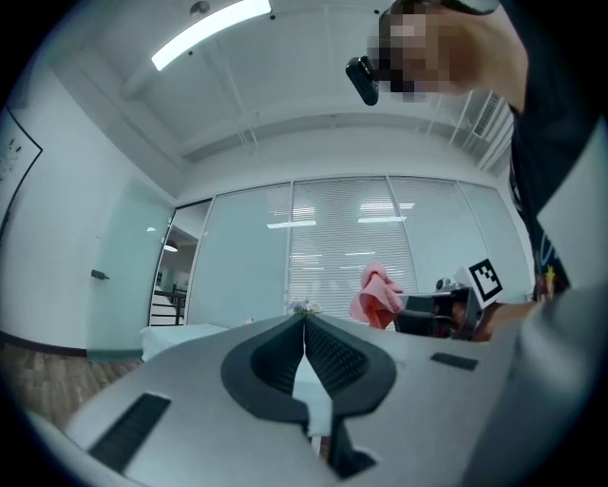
Question: Of pixel x=361, y=204 and pixel x=409, y=284, which one is farther from the camera? Answer in JSON.
Answer: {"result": "pixel x=361, y=204"}

Question: Estimate, in the real 3D scene, the distance from pixel x=409, y=284 to pixel x=239, y=184. (in feet) Answer in JSON.
Answer: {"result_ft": 7.3}

Question: camera to pixel x=196, y=213 longer than camera to pixel x=239, y=184? Answer in JSON.
Answer: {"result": true}

Question: Order pixel x=306, y=189 and pixel x=319, y=300 by distance to the camera: which is closest? Answer in JSON.
Answer: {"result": "pixel x=319, y=300"}

Question: What's the range from the camera to pixel x=234, y=184 in feet? Answer in JSON.
Answer: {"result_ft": 5.9}

Question: Find the real distance, not the image one, between pixel x=306, y=189 and pixel x=196, y=213. (in feet) Answer in JSON.
Answer: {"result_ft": 6.2}

